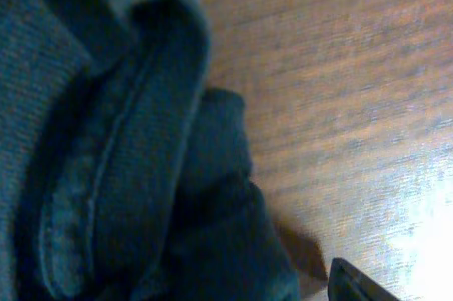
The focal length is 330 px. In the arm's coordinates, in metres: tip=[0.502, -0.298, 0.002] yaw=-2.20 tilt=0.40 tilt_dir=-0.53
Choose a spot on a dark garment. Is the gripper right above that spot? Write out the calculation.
Dark garment: at (86, 191)
Going straight down, the gripper lands at: (231, 276)
Gap right in the picture: about -0.034 m
Gap up in the picture: about 0.027 m
Picture right, in the arm's axes = (cos(yaw), sin(yaw)) = (cos(-2.20), sin(-2.20)) = (-0.589, -0.808)
Picture up, in the arm's axes = (-sin(yaw), cos(yaw)) = (0.808, -0.589)
Move = gap right * picture right + gap up * picture up = -0.034 * (-0.589, -0.808) + 0.027 * (0.808, -0.589) = (0.042, 0.012) m
Goal = tip + move = (0.502, -0.298) + (0.042, 0.012) = (0.544, -0.286) m
Distance to move = sqrt(0.042^2 + 0.012^2) = 0.044 m
Lined up (within 0.02 m)? 0.044 >= 0.02, so no
